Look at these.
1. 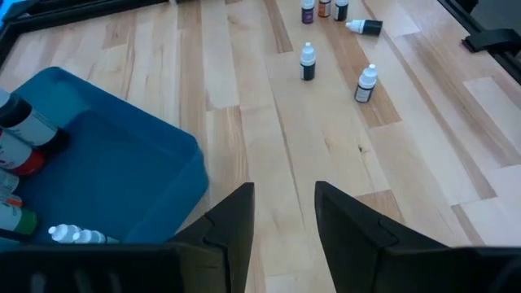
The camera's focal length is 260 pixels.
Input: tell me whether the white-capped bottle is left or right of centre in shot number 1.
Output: right
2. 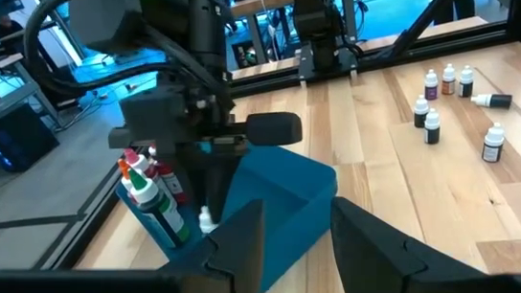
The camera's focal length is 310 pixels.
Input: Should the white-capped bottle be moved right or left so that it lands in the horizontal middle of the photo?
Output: left
